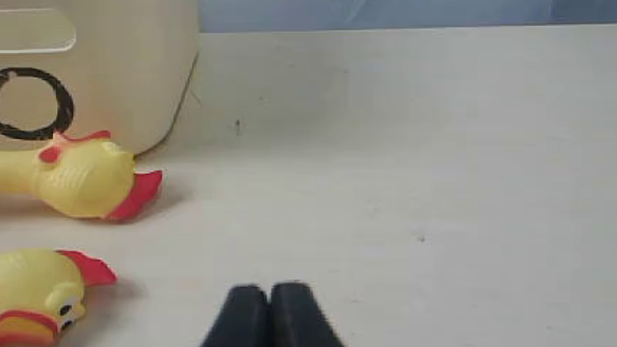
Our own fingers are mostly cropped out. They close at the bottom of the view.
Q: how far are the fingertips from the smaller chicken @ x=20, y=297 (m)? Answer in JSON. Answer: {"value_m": 0.254}
